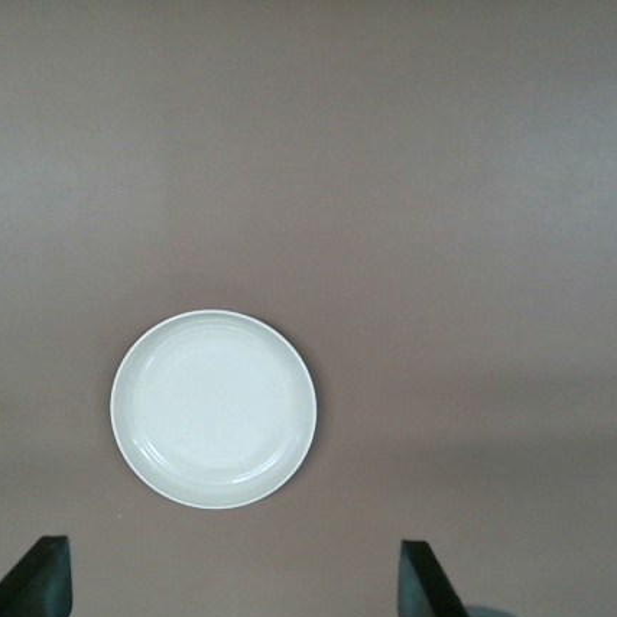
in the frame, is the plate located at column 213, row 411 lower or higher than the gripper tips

Higher

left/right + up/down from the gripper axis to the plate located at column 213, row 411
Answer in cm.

Left by 4.9 cm / down by 4.7 cm

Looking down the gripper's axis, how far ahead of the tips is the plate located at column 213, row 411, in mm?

391 mm

